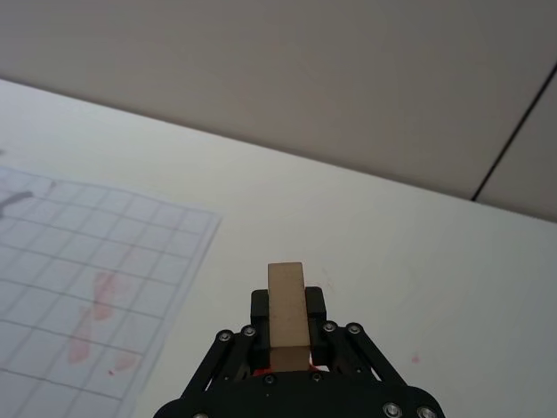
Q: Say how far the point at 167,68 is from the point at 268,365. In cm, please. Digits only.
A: 37.2
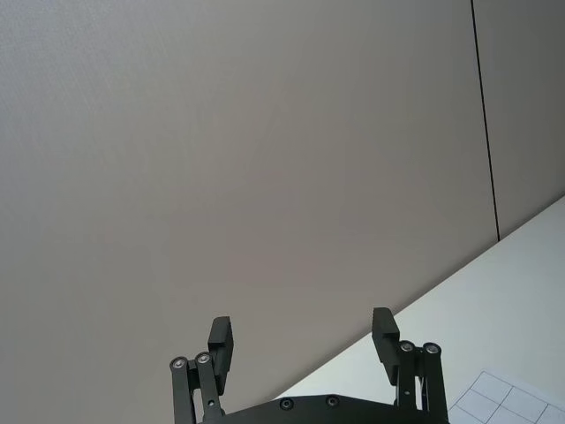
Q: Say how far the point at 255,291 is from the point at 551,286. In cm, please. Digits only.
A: 37.6
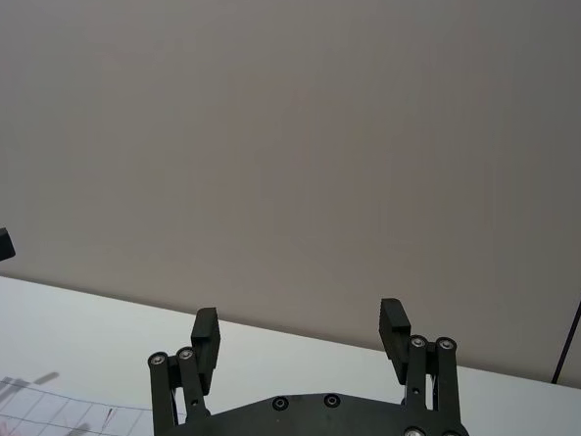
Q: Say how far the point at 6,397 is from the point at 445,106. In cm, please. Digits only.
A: 49.8
